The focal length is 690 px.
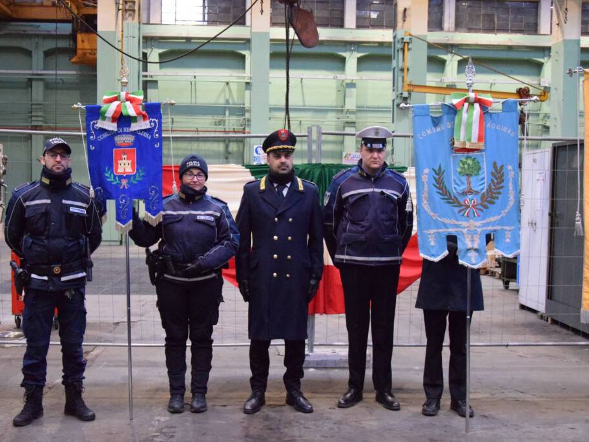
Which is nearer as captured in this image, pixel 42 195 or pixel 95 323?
pixel 42 195

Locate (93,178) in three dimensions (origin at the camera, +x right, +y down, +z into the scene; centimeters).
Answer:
(-156, -33, 533)

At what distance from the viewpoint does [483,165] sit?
526 cm

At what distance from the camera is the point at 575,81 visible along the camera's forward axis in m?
23.1

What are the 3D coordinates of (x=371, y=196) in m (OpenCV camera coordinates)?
(0.61, -0.19, 5.55)

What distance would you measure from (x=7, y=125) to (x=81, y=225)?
2288 cm

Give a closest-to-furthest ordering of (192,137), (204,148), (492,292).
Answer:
1. (192,137)
2. (492,292)
3. (204,148)

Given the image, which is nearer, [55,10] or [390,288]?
[390,288]

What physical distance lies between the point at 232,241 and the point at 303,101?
66.7ft

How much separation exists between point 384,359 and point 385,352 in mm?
58

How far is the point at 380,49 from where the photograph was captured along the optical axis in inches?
990

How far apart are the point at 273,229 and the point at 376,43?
67.9 feet

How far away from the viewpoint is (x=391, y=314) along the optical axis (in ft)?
18.6

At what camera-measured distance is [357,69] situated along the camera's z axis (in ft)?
83.3

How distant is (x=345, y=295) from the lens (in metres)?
5.71

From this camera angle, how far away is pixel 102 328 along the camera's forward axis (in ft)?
29.1

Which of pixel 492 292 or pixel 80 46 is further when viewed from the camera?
pixel 80 46

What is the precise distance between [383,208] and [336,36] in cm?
2017

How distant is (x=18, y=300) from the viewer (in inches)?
319

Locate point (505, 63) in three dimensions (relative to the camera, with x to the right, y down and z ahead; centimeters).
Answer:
(785, -586, 2587)

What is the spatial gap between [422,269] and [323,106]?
796 inches

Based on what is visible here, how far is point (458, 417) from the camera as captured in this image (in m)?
5.43

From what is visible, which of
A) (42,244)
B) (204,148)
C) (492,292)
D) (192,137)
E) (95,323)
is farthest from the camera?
(204,148)
